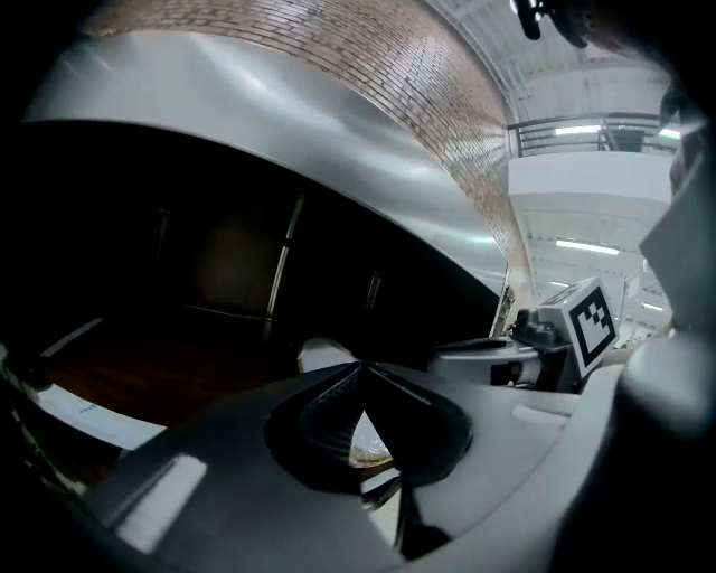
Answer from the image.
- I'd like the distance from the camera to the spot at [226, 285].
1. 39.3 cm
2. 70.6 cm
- 1.
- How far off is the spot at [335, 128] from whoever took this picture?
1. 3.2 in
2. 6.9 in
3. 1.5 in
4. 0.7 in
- 1.
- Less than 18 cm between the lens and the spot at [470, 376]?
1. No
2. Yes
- 2.
